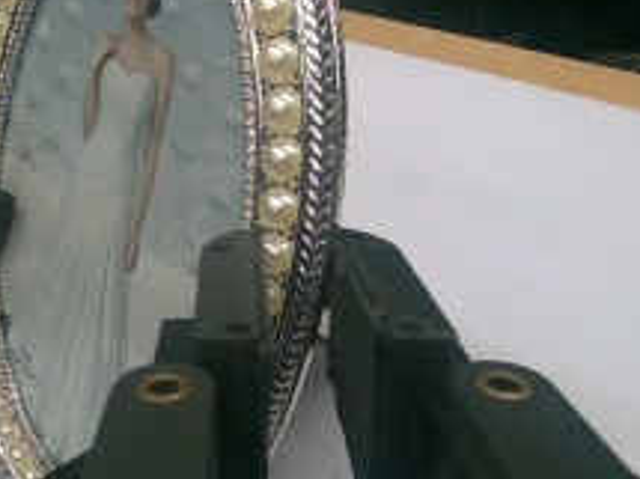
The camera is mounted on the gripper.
- estimated depth of the surface at column 16, row 120: 166 mm
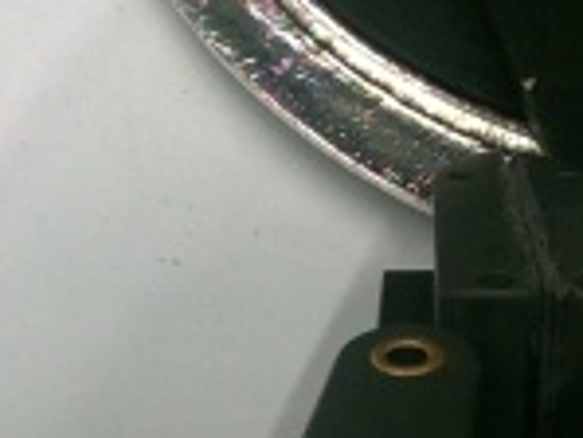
- estimated depth of the surface at column 565, row 41: 106 mm
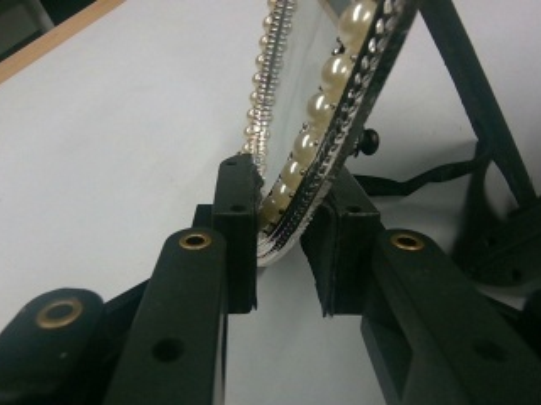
- estimated depth of the surface at column 333, row 164: 80 mm
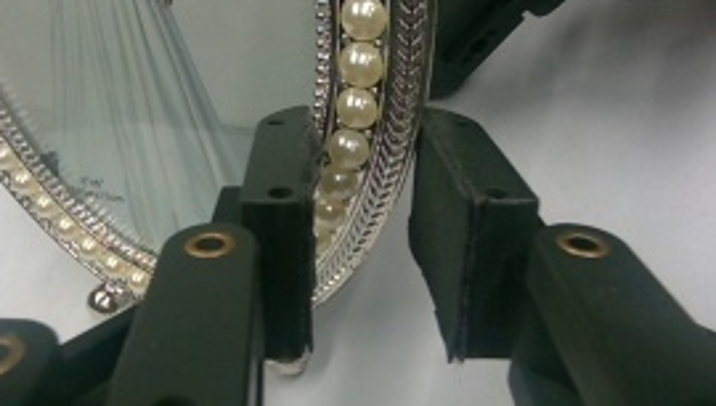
- estimated depth of the surface at column 465, row 250: 81 mm
